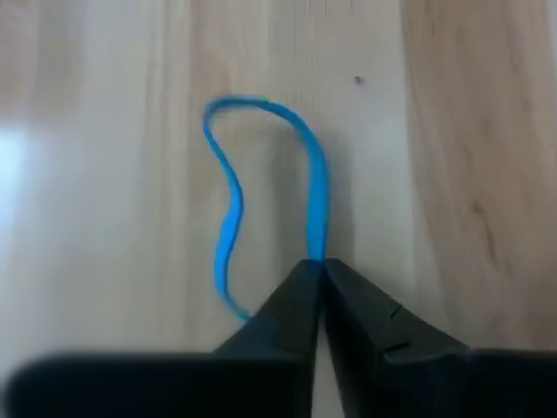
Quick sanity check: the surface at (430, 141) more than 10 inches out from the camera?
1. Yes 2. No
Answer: 2
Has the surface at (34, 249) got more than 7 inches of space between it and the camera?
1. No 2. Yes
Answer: 1
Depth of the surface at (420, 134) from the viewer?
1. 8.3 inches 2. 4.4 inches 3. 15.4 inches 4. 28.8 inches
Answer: 2
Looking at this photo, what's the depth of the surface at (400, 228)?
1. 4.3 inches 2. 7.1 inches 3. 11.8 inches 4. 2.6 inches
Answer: 1
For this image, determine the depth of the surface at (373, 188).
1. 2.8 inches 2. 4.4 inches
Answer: 2
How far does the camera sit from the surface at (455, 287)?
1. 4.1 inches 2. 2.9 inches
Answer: 1
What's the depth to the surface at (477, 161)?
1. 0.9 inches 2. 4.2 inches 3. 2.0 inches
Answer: 2
